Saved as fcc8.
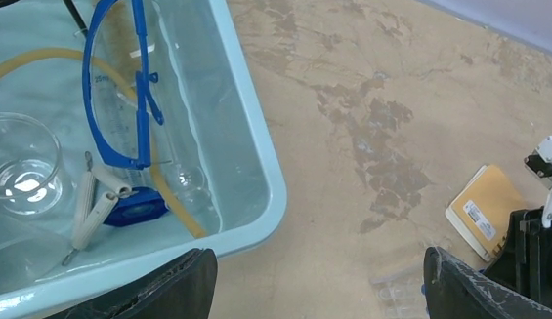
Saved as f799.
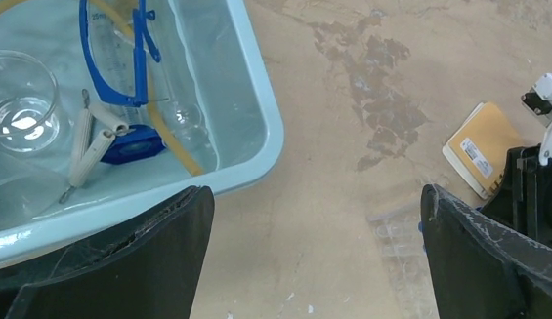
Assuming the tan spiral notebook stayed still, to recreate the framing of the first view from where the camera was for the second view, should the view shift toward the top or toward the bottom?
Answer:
toward the top
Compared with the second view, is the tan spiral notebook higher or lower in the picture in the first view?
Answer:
lower
